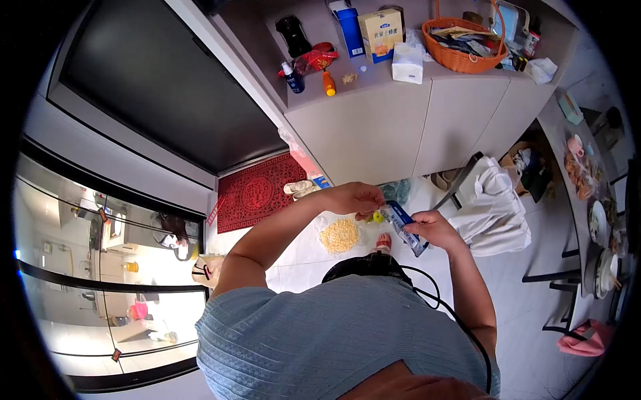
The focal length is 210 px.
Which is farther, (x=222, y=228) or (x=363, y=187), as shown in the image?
(x=222, y=228)

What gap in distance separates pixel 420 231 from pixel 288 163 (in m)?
1.47

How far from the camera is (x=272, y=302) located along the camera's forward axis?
0.23 m

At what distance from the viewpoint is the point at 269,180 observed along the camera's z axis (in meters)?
1.73

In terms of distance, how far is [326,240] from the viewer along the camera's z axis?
146.7 cm

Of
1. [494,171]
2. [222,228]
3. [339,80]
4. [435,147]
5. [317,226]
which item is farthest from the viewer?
[222,228]

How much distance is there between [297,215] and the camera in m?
0.37

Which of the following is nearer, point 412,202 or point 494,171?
point 494,171

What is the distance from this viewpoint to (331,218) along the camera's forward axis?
1538mm

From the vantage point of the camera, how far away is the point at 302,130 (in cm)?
67.6

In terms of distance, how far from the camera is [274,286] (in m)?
1.47

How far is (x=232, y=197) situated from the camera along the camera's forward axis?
70.24 inches

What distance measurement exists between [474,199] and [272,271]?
4.628 ft

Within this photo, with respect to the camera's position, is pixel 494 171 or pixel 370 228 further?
pixel 370 228

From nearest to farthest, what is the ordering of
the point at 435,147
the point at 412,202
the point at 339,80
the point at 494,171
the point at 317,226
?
1. the point at 494,171
2. the point at 339,80
3. the point at 435,147
4. the point at 412,202
5. the point at 317,226

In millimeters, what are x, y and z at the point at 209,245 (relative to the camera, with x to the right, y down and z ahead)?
(-1165, 385, 1761)

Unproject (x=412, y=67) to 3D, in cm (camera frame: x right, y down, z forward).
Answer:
(23.6, -39.3, 45.3)

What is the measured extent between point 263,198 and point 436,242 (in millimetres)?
1539

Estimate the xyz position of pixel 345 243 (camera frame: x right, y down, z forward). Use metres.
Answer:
(0.114, 0.261, 1.423)

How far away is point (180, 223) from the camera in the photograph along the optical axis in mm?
1593

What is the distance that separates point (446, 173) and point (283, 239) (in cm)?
135.4

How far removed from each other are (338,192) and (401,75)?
427 millimetres

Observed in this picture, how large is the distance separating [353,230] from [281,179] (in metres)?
0.74
